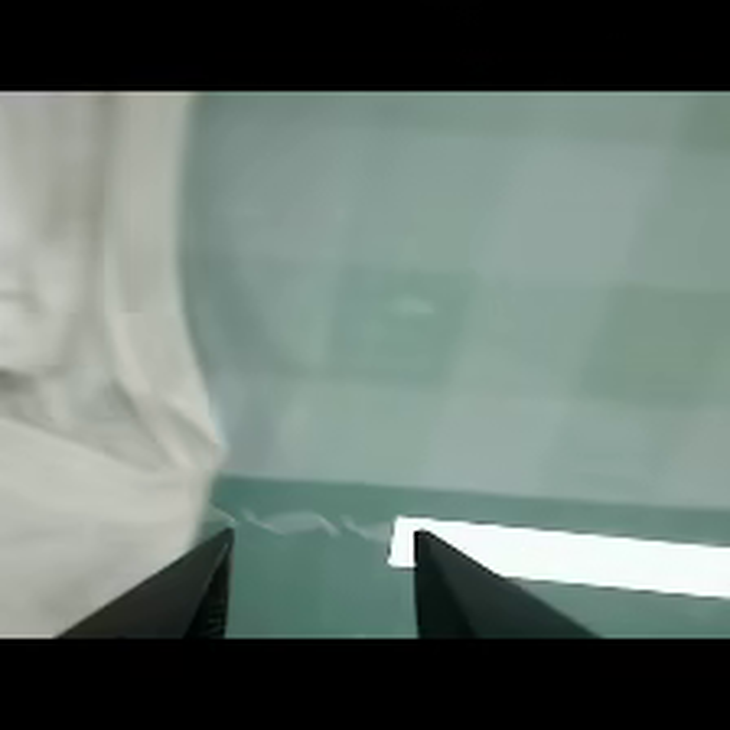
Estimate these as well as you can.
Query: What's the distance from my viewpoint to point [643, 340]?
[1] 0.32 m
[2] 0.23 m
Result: 2
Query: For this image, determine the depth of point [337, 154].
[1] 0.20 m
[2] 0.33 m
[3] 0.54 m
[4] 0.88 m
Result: 1
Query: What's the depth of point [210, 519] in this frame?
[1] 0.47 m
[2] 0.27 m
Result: 2
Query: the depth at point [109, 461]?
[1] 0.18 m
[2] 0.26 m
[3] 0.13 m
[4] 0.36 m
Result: 2
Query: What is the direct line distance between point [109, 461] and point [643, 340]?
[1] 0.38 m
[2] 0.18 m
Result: 2
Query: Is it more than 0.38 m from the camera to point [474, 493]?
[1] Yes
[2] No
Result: 2
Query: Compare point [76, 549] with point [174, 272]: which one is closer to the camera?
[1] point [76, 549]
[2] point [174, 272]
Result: 2
